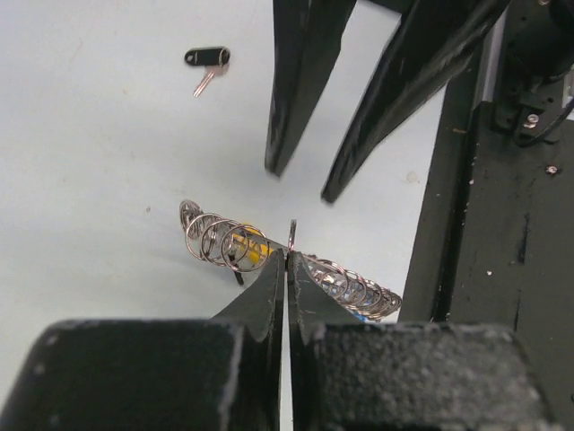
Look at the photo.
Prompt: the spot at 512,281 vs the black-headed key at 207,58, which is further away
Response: The black-headed key at 207,58.

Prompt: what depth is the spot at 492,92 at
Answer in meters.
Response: 0.377 meters.

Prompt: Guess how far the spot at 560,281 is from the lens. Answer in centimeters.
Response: 32.2 centimeters.

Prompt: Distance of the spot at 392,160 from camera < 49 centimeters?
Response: Yes.

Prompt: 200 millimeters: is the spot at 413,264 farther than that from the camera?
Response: Yes.

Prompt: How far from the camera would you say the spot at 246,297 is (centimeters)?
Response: 9.7 centimeters.

